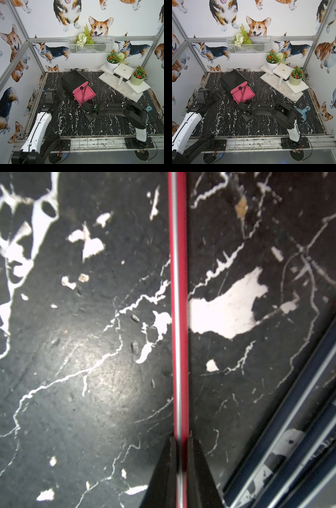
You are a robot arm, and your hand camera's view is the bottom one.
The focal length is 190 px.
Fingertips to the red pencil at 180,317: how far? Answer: approximately 6 cm
